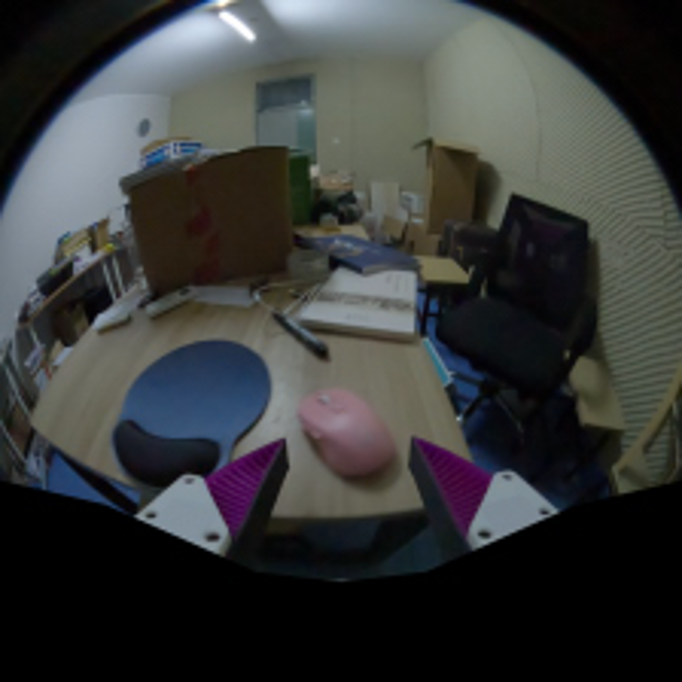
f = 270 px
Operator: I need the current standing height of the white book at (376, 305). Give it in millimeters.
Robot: It stands 17 millimeters high.
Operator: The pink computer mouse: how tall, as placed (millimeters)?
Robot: It stands 37 millimeters high.
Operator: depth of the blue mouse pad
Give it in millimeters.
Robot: About 270 millimeters from the camera.
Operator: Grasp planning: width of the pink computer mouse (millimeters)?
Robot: I'd estimate 58 millimeters.
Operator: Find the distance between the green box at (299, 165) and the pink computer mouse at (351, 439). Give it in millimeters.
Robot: 1044 millimeters or so.
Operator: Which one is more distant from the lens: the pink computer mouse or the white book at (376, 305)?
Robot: I think the white book.
